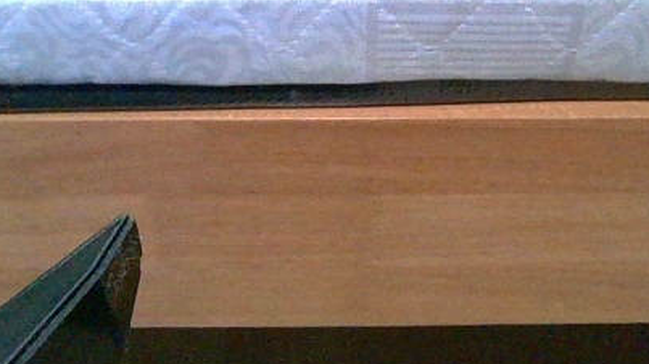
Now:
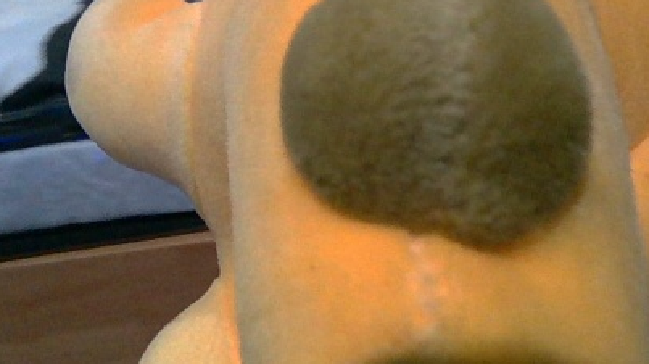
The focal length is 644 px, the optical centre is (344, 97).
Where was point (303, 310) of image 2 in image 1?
moved
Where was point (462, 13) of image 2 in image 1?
out of view
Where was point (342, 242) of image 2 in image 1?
moved
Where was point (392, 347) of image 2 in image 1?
moved
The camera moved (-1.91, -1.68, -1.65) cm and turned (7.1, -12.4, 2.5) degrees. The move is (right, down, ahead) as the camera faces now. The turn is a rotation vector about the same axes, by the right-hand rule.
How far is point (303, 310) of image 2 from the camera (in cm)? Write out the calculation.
In image 1: it moved, so can't triangulate
Depth: about 5.8 cm
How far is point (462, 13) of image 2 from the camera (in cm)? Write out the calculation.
In image 1: out of view, so can't triangulate
Depth: about 5.8 cm
